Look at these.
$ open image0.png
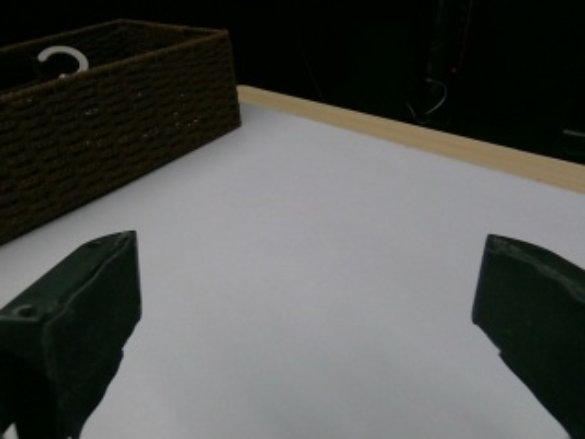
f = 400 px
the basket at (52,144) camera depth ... 14.3 inches
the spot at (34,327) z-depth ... 2.3 inches
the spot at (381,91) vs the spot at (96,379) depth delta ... 55.6 inches
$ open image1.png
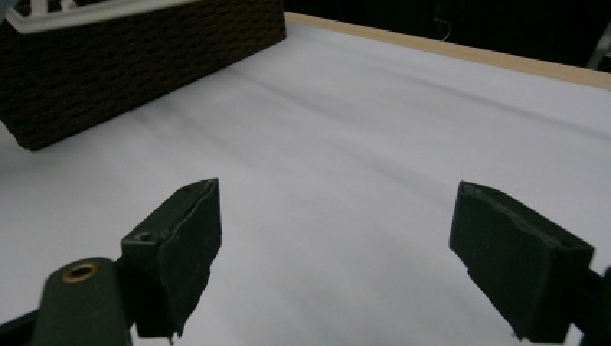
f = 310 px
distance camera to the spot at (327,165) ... 10.9 inches
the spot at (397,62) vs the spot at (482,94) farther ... the spot at (397,62)
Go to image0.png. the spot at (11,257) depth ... 13.9 inches
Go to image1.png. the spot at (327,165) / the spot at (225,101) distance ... 6.9 inches
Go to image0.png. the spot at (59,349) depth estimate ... 2.5 inches
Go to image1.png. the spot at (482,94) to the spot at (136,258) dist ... 14.2 inches
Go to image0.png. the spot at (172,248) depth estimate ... 13.7 inches
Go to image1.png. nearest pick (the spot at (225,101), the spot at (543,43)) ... the spot at (225,101)
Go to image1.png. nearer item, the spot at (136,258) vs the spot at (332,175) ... the spot at (136,258)
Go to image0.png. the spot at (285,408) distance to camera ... 9.0 inches
